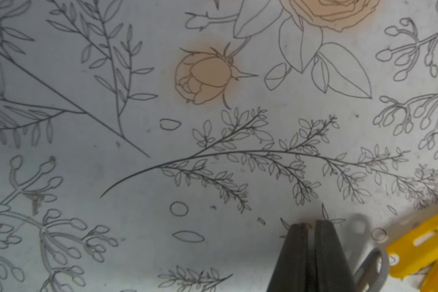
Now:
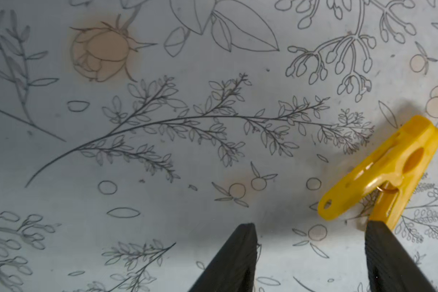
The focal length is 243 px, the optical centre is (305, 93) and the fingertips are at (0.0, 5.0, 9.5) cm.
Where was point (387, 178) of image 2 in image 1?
out of view
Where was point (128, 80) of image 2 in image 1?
[223, 107]
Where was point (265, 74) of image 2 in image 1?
[353, 119]
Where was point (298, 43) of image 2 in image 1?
[390, 94]
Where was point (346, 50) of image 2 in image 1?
[435, 107]
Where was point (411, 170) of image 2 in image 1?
out of view
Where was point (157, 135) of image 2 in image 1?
[238, 164]
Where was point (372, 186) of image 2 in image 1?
out of view
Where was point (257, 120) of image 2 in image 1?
[337, 163]
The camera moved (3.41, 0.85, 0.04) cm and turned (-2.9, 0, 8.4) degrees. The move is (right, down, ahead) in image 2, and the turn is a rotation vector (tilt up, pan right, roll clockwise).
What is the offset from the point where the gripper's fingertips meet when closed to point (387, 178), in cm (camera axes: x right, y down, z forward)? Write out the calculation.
In image 1: out of view, so can't triangulate
Estimated depth ≈ 9.3 cm
Right of the camera ≈ 3.1 cm
Down from the camera ≈ 3.1 cm
Offset = (right, down, depth) − fingertips = (3.1, 3.1, 9.3) − (0.0, 5.0, 9.5) = (3.1, -1.9, -0.2) cm
Between the fingers? no
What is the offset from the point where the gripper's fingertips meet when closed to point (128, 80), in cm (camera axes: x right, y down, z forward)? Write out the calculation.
In image 1: (223, 107)
Lens distortion: small
With the camera's turn undone = (223, 107) rotated by (2.9, 0, -8.4) degrees = (225, 107)
Shift in x = 225 − 128 = 97 px
Pixels from centre = 225 − 305 = -80 px
Depth = (focal length × move right − pixels from centre × move ahead) ÷ shift = (243 × 3.41 − (-80) × 0.04) ÷ 97 = (828.63 − (-3.2)) ÷ 97 = 831.83 ÷ 97 = 8.6 cm
Right of the camera = (x − centre x) × depth ÷ focal length = (128 − 305) × 8.6 ÷ 243 = -6.3 cm
Down from the camera = (y − centre y) × depth ÷ focal length = (80 − 93) × 8.6 ÷ 243 = -0.5 cm
Offset = (right, down, depth) − fingertips = (-6.3, -0.5, 8.6) − (0.0, 5.0, 9.5) = (-6.3, -5.5, -0.9) cm
Between the fingers? no
